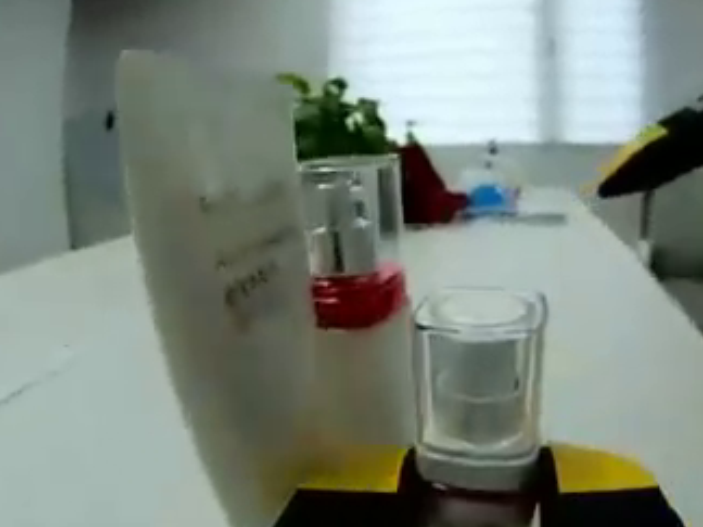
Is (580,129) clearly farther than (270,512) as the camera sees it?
Yes

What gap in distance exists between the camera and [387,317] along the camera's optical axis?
0.141 metres

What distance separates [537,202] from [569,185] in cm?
104.7

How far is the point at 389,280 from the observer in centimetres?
14.4

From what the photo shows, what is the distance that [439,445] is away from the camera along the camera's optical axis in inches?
3.64

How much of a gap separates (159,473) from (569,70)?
2.413 meters

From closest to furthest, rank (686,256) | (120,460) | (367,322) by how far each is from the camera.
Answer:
(367,322) → (120,460) → (686,256)

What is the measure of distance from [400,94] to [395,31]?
14.16 inches

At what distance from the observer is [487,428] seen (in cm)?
8.7

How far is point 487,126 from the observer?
87.75 inches

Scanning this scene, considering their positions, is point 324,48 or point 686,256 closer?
point 686,256

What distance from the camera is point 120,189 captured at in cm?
305.2

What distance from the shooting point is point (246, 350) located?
93 mm

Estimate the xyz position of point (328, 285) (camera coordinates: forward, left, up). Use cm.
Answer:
(13.6, 0.7, -0.6)

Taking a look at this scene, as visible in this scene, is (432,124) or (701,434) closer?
(701,434)

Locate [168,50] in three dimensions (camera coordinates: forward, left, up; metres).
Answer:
(2.777, 1.357, 1.395)

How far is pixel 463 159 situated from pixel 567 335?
2056 millimetres

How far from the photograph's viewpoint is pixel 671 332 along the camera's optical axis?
34.3 cm

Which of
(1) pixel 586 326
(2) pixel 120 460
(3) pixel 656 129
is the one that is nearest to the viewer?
(3) pixel 656 129

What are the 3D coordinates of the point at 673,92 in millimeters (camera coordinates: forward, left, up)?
(1827, -1621, 901)

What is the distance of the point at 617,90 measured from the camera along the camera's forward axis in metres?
1.942

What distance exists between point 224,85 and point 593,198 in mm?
2396

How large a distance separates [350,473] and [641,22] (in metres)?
2.591
